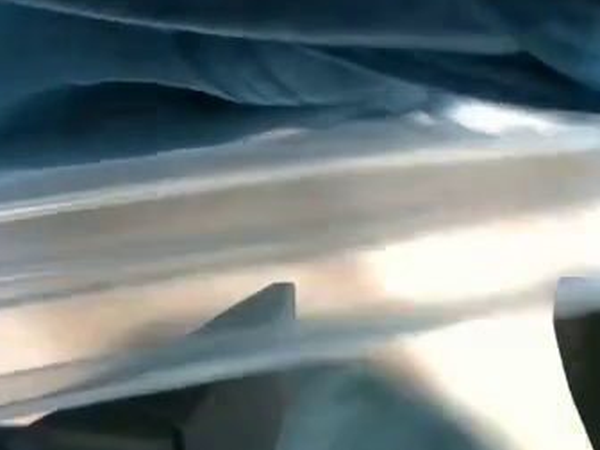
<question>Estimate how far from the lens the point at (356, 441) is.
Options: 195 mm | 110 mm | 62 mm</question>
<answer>195 mm</answer>
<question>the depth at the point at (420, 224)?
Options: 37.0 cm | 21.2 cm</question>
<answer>21.2 cm</answer>
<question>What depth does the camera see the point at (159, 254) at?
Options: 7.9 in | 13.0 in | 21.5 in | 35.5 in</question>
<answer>7.9 in</answer>
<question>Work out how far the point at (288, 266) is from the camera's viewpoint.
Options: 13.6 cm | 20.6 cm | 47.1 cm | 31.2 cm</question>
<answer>20.6 cm</answer>
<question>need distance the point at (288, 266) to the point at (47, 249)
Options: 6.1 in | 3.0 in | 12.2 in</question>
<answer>3.0 in</answer>
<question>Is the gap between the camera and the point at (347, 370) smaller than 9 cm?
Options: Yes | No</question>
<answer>No</answer>
